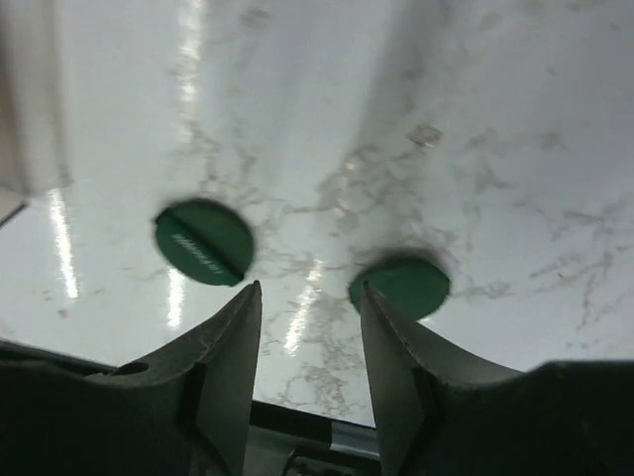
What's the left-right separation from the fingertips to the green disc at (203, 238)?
Around 2.1 inches left.

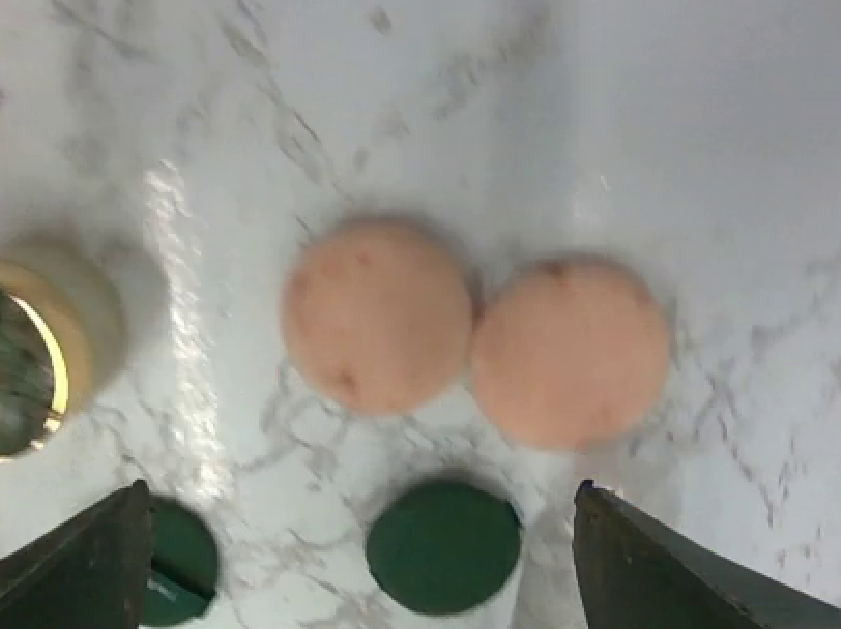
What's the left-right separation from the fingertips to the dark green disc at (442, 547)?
Around 1.0 inches right.

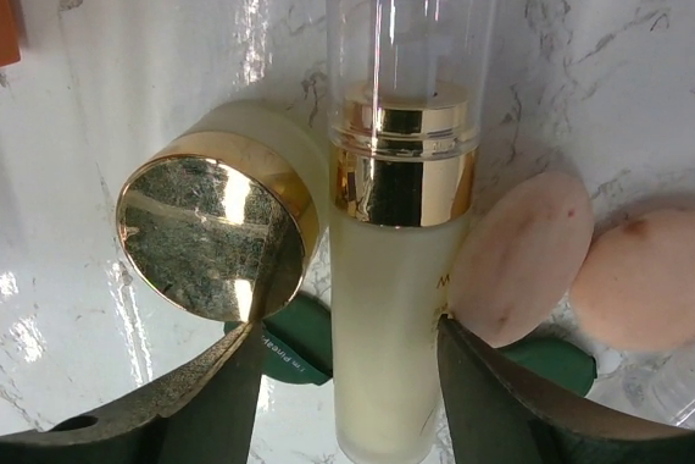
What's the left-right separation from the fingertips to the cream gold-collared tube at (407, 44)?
Around 0.6 inches right.

